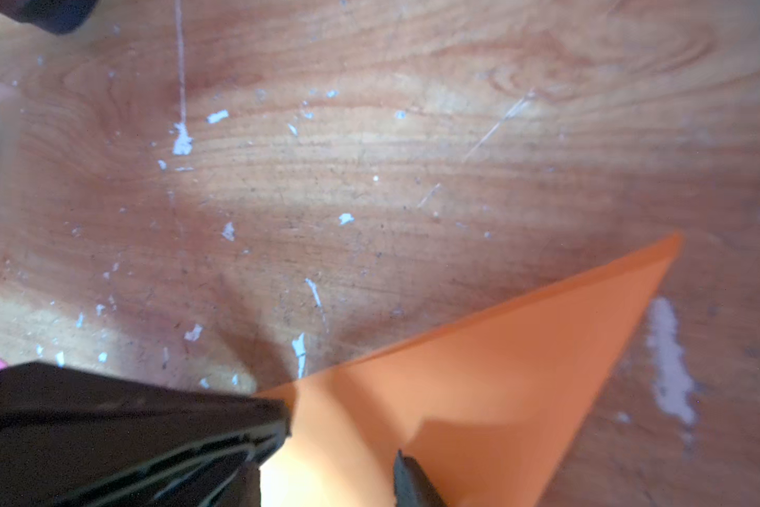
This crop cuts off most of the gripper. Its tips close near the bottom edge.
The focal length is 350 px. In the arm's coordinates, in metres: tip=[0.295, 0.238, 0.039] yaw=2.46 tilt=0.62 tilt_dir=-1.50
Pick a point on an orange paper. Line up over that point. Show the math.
Orange paper: pixel (490, 363)
Spot straight below the gripper: (365, 439)
Gap right in the image ≈ 0.039 m
Gap up in the image ≈ 0.029 m
Image right, in the arm's axes = (cos(yaw), sin(yaw)) = (cos(2.46), sin(2.46)) = (-0.777, 0.630)
Image up, in the arm's axes = (-sin(yaw), cos(yaw)) = (-0.630, -0.777)
Move = gap right × image right + gap up × image up = 0.039 × (-0.777, 0.630) + 0.029 × (-0.630, -0.777) = (-0.049, 0.002) m
Target = tip + move = (0.295, 0.238) + (-0.049, 0.002) = (0.246, 0.240) m
Length of the move = √((-0.049)² + 0.002²) = 0.049 m
Lined up before moving (within 0.02 m)? 0.049 ≥ 0.02, so no
